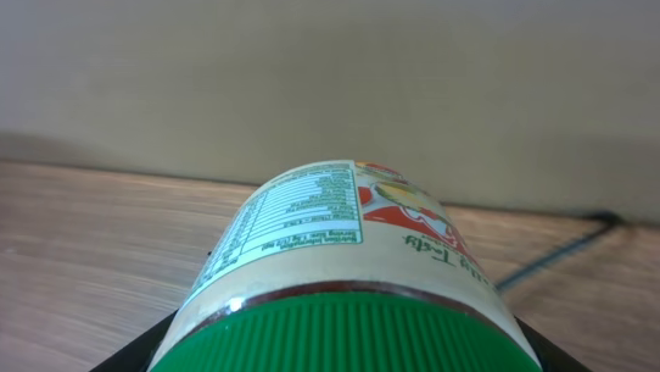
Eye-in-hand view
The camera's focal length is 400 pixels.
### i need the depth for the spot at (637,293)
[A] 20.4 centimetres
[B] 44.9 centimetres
A

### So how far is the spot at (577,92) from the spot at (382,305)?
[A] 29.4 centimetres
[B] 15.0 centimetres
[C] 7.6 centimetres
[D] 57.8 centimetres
B

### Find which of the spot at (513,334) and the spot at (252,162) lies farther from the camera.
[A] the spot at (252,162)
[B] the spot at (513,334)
A

